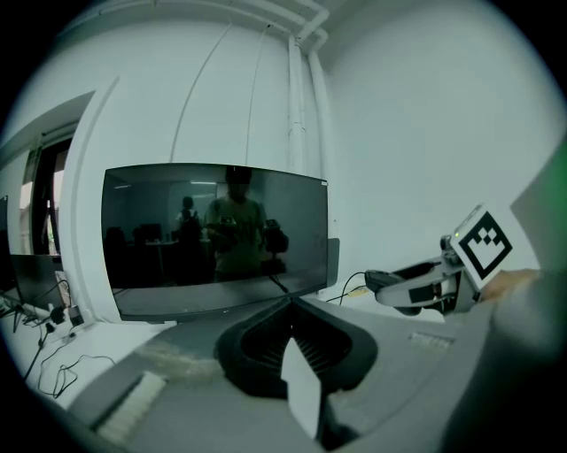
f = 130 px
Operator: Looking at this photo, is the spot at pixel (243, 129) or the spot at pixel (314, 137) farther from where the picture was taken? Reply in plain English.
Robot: That would be the spot at pixel (314, 137).
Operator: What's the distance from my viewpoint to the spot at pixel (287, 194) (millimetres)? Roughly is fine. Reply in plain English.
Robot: Somewhere near 346 millimeters.
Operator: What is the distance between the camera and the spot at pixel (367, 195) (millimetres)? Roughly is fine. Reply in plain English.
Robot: 687 millimeters.
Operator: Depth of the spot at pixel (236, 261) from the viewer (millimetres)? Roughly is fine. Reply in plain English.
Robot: It's about 296 millimeters away.
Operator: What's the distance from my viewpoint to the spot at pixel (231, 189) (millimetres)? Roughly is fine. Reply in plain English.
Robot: Maybe 283 millimeters.
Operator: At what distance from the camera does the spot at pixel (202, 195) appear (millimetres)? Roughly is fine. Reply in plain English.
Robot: The camera is 255 millimeters from the spot at pixel (202, 195).
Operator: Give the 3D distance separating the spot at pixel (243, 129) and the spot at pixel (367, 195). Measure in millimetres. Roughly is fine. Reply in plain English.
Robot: I get 724 millimeters.
